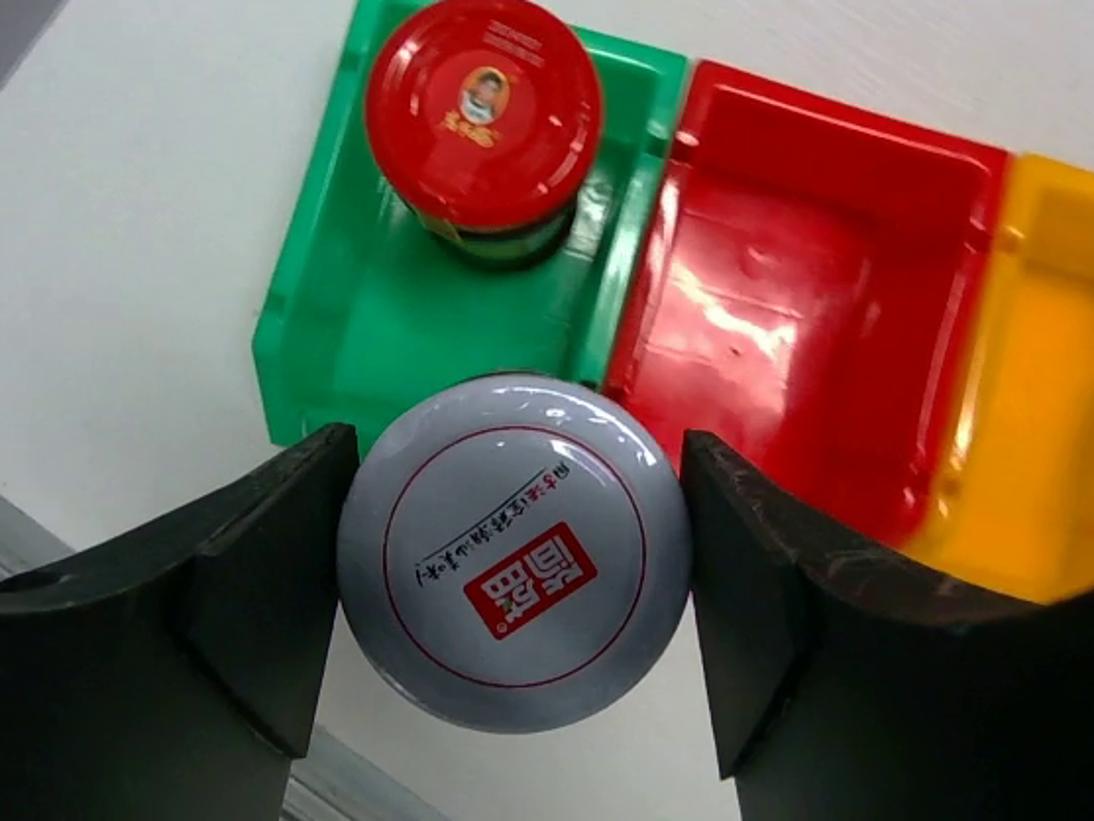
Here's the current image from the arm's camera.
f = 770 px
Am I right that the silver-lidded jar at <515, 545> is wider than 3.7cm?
yes
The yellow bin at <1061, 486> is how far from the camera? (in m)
0.35
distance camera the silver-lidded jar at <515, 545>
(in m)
0.12
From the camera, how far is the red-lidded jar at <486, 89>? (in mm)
208
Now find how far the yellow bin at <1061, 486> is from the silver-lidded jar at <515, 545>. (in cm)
33
